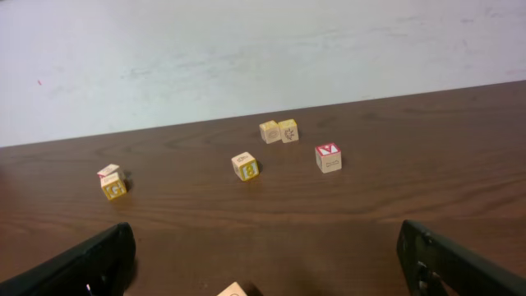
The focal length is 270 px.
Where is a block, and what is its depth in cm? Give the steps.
Location: (243, 161)
Edge pixels: (240, 155), (250, 177)
Size in the image = sqrt((250 - 240)**2 + (177 - 155)**2) = 24 px
Actual size ~ 3.9 cm
Depth = focal length * actual size / size in the image = 270 * 3.9 / 24 = 43.9 cm
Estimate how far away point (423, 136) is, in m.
0.43
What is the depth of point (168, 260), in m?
0.31
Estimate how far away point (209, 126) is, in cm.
62.8
